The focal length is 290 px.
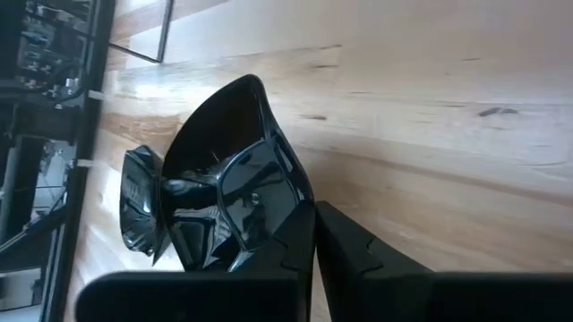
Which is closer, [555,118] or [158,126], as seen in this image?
[555,118]

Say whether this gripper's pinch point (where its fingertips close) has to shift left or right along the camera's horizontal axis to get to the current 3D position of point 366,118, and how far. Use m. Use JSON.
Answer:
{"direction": "right", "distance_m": 0.025}

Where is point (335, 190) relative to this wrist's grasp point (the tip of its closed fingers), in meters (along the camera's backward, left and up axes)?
(-0.029, -0.012, 0.005)

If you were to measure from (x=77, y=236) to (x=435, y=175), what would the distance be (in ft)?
1.801

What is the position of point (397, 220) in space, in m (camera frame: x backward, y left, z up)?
(-0.116, -0.044, -0.023)

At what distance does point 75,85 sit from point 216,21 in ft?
1.141

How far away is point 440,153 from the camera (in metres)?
0.107

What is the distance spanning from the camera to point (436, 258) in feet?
0.344

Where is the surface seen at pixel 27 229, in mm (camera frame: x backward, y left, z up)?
(-436, 393, -102)

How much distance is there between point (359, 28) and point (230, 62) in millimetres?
106

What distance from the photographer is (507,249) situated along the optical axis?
9.1cm

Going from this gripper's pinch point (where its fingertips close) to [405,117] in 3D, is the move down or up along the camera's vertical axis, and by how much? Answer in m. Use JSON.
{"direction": "up", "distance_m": 0.037}

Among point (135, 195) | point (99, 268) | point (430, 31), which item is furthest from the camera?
point (99, 268)

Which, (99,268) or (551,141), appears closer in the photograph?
(551,141)

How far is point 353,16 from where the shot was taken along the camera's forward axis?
141 mm

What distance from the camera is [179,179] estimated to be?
0.457 feet

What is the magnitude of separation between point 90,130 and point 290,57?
0.416 m

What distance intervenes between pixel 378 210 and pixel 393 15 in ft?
0.279

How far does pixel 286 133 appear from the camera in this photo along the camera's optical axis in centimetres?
16.4

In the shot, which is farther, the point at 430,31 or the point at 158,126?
the point at 158,126

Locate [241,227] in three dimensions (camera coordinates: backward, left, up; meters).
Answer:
(-0.127, 0.020, -0.029)

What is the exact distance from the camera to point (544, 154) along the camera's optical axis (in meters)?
0.087

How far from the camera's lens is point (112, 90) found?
41.6 centimetres

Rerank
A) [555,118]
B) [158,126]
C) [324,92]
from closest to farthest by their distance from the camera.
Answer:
[555,118]
[324,92]
[158,126]

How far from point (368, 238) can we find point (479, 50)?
0.264 ft

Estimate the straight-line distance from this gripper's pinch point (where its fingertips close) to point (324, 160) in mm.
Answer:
41

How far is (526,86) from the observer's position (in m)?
0.092
